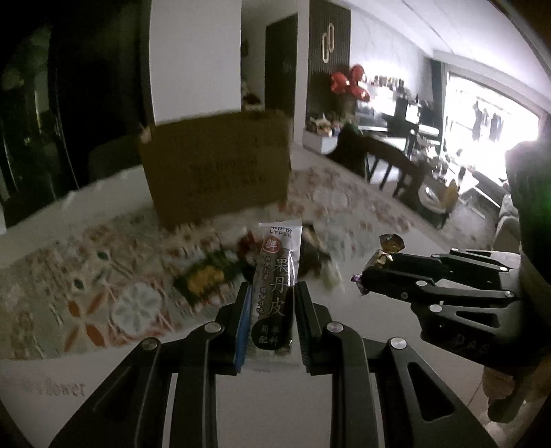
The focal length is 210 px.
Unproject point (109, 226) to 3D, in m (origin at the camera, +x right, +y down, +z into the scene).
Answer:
(-0.317, -0.016, 0.321)

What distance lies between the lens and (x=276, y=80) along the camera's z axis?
100.95 inches

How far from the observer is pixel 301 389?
0.491 ft

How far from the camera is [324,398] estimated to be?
14.2 cm

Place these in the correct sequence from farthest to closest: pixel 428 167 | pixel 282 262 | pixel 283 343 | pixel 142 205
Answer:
1. pixel 428 167
2. pixel 142 205
3. pixel 282 262
4. pixel 283 343

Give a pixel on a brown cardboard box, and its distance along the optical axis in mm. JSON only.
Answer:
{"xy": [217, 165], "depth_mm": 285}

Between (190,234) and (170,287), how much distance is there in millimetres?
100

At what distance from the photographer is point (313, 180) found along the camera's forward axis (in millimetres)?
457

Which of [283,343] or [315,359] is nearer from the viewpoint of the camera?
[315,359]

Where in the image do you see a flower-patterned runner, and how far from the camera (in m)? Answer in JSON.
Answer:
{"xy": [103, 303], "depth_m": 0.198}

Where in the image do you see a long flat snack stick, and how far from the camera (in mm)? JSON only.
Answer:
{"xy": [277, 276], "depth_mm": 119}

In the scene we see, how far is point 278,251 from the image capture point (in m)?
0.129

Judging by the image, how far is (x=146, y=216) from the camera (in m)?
0.343

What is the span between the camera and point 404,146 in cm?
290.2

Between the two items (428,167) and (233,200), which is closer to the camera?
(233,200)

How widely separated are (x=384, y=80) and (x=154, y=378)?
146.46 inches

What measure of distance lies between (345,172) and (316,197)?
0.169 m

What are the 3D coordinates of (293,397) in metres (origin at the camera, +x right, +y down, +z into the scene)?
(0.017, 0.141, 0.143)

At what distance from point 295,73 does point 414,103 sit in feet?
7.753

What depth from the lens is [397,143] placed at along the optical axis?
9.110 ft
